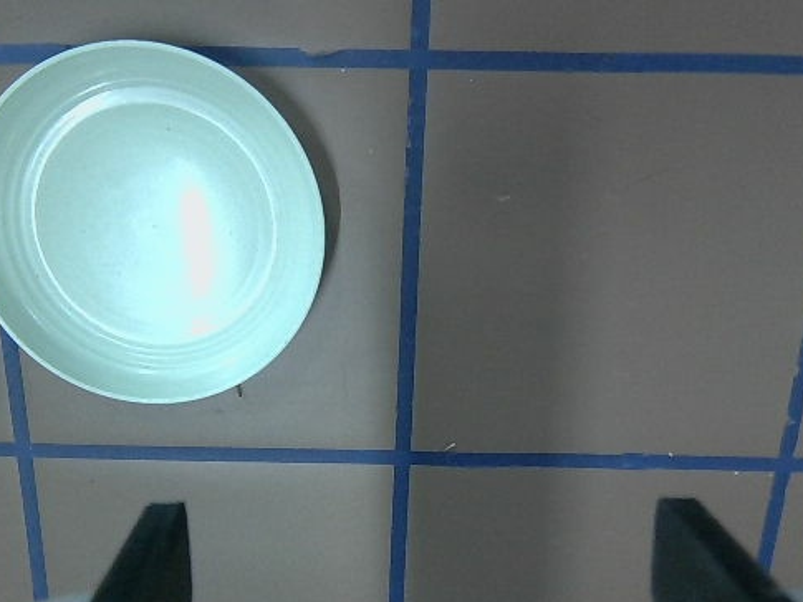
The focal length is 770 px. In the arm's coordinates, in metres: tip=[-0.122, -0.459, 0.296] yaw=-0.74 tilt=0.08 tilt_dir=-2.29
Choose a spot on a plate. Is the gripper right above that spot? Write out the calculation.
Plate: at (143, 227)
Where the gripper would land: (394, 249)
Offset right in the image ≈ -0.141 m
Offset up in the image ≈ 0.016 m
Image right, in the arm's axes = (cos(yaw), sin(yaw)) = (cos(-0.74), sin(-0.74)) = (0.738, -0.674)
Image up, in the arm's axes = (-sin(yaw), cos(yaw)) = (0.674, 0.738)
Move = offset right × image right + offset up × image up = -0.141 × (0.738, -0.674) + 0.016 × (0.674, 0.738) = (-0.093, 0.107) m
Goal = tip + move = (-0.122, -0.459) + (-0.093, 0.107) = (-0.215, -0.352) m
Length of the move = √((-0.093)² + 0.107²) = 0.142 m
Lined up (within 0.02 m)? 0.142 ≥ 0.02, so no
